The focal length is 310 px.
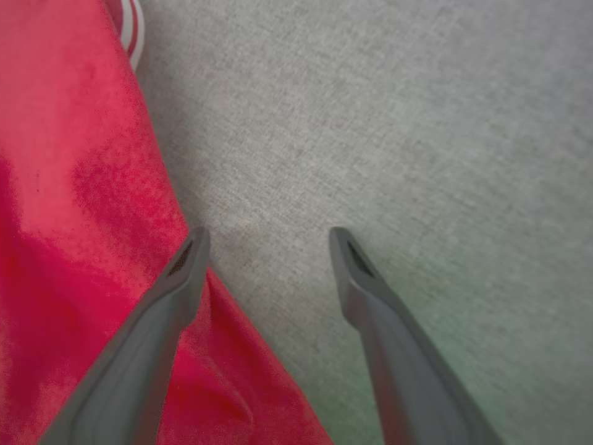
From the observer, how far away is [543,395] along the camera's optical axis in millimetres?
99

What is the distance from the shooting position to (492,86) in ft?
0.363

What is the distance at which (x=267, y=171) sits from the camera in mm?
115

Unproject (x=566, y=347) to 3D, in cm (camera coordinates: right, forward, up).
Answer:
(8.5, 9.9, -4.0)

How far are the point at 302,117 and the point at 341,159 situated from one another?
0.023 m

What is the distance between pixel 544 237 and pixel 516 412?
0.187ft

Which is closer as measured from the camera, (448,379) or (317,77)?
(448,379)

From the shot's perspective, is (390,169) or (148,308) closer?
(148,308)

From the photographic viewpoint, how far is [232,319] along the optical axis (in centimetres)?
10.6

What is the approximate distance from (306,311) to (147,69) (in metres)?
0.124

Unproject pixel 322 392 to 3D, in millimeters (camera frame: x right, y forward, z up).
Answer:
(9, 106, -59)

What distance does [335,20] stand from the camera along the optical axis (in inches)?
4.73

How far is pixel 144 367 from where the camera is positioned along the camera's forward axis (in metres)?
0.060

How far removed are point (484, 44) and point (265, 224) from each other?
10.4cm

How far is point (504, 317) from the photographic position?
10.2 centimetres

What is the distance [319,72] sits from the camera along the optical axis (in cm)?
11.8

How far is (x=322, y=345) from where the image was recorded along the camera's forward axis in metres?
0.107

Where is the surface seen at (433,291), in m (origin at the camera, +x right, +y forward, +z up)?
(0.045, 0.105, -0.023)

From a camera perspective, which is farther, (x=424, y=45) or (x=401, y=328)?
(x=424, y=45)

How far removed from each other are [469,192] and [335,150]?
1.88 inches

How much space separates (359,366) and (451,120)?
0.301 ft
